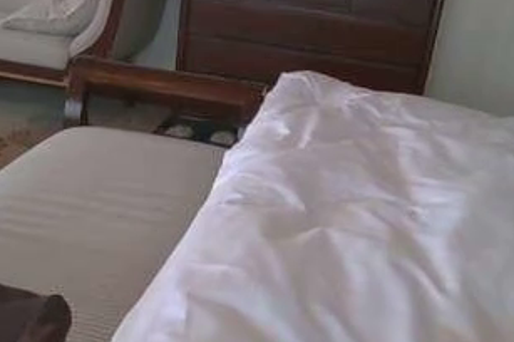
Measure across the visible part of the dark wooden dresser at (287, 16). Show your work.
Physical span: about 112.0 cm
Opposite edges: (184, 1), (434, 39)
Span in the image = sqrt((434 - 184)^2 + (39 - 1)^2) = 253 px
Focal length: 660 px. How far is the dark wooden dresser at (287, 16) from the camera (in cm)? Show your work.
Distance = focal length * physical span / span in the image = 660 * 112.0 / 253 = 292.2 cm
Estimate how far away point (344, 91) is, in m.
1.458
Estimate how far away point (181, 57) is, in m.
3.045
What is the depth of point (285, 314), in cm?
53.8
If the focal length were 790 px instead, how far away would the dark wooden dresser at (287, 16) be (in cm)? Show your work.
Distance = focal length * physical span / span in the image = 790 * 112.0 / 253 = 349.7 cm
